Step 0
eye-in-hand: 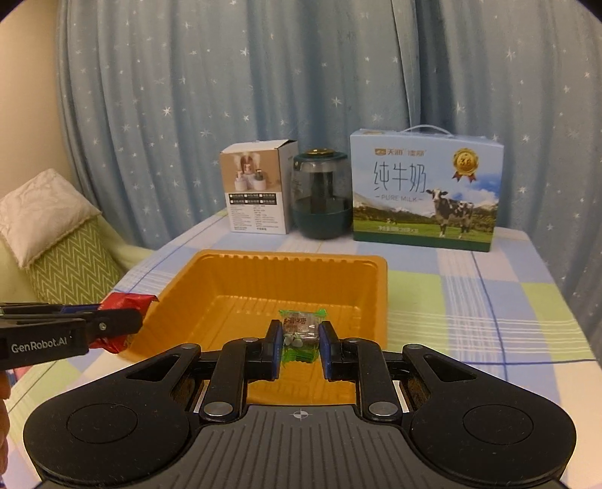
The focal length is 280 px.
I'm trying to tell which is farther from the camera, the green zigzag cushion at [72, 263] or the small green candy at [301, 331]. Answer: The green zigzag cushion.
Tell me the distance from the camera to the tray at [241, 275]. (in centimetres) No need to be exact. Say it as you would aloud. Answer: Forty centimetres.
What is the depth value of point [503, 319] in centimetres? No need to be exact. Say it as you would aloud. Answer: Thirty-one centimetres.
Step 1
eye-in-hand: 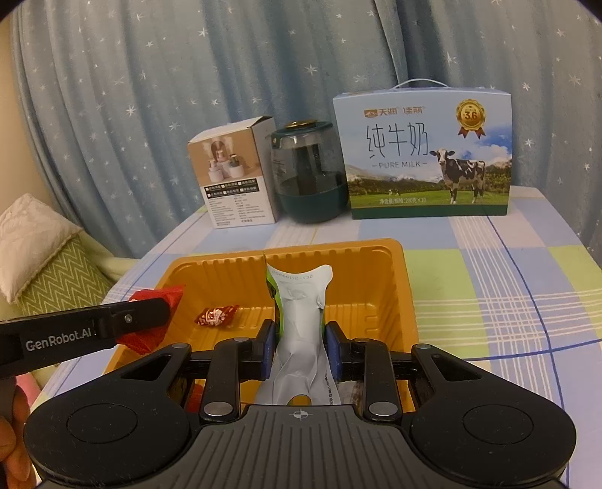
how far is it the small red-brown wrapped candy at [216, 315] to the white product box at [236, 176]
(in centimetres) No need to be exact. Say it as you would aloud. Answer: Twenty-seven centimetres.
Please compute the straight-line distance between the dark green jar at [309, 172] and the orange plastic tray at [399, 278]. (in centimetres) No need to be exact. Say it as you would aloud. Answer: Twenty-six centimetres.
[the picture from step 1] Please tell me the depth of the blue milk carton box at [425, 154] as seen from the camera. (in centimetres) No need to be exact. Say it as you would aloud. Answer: Thirty-seven centimetres.
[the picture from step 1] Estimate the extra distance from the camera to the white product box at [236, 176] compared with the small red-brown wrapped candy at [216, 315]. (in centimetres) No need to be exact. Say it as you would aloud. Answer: Seventeen centimetres.
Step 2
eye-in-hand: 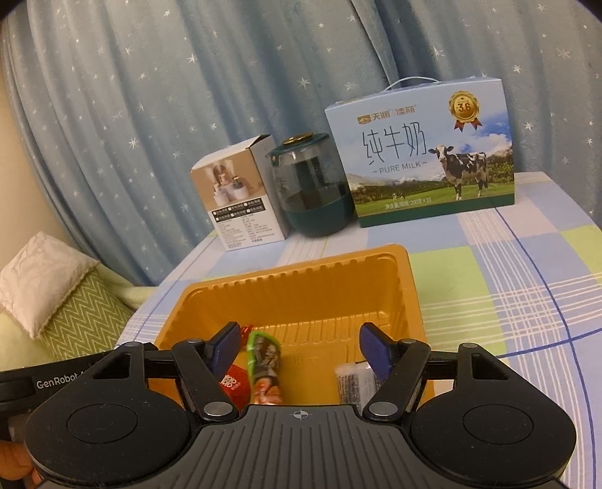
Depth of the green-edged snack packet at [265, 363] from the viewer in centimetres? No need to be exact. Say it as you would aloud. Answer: Twenty-five centimetres.
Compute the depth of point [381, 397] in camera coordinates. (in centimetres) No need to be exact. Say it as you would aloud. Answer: Six centimetres.
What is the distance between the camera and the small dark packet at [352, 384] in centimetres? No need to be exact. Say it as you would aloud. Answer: Twenty-two centimetres.
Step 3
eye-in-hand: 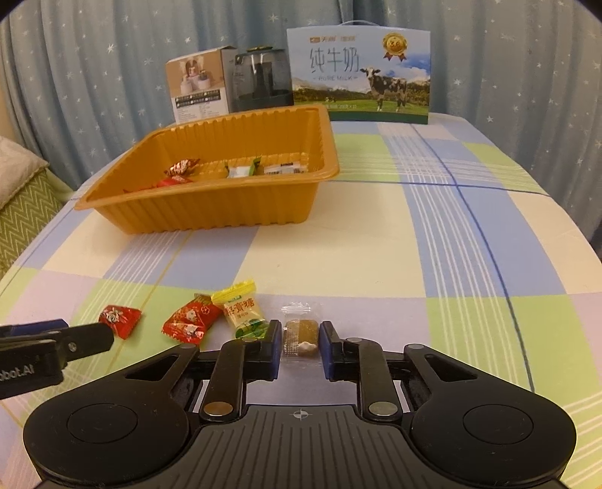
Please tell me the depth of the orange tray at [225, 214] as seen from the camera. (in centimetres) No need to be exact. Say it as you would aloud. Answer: Twenty-five centimetres.
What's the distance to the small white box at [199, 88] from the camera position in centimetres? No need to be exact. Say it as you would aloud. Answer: Fifty centimetres.
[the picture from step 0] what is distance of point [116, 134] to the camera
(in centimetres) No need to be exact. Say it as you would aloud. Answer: Ninety centimetres.
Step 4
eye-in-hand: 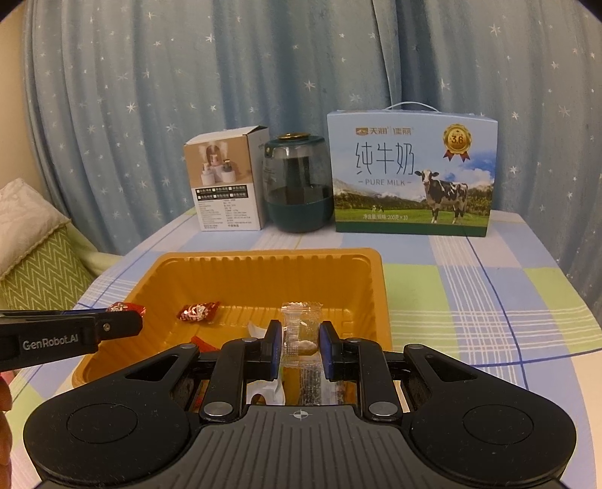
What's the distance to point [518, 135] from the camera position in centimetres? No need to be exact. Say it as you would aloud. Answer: Forty-five centimetres.
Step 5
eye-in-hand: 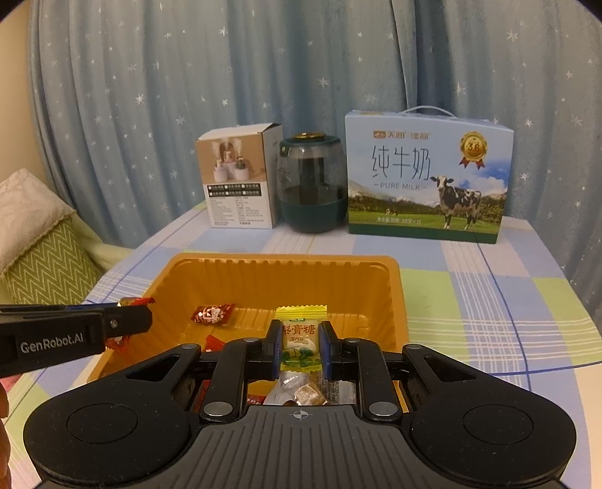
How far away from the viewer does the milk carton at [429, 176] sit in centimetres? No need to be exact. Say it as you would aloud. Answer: Forty centimetres.
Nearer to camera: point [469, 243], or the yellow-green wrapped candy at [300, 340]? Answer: The yellow-green wrapped candy at [300, 340].
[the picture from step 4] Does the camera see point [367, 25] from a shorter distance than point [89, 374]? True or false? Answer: False.
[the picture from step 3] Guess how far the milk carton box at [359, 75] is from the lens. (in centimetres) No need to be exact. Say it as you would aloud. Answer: Forty-five centimetres.
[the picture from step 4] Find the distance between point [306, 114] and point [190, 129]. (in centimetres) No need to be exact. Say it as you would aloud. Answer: Thirty-three centimetres.
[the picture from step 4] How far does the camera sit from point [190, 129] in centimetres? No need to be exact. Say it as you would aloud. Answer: Sixty-nine centimetres.
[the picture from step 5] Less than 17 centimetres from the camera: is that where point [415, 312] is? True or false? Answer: False.
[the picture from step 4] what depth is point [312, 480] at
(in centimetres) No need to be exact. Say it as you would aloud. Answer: Four centimetres.
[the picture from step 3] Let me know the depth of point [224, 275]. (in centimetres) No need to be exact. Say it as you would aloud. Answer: Twenty-three centimetres.
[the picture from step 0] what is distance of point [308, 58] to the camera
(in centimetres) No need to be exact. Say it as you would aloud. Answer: Sixty centimetres.
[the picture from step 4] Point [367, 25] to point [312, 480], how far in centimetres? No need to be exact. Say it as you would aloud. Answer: Sixty-three centimetres.
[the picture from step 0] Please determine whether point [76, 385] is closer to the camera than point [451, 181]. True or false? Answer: True.
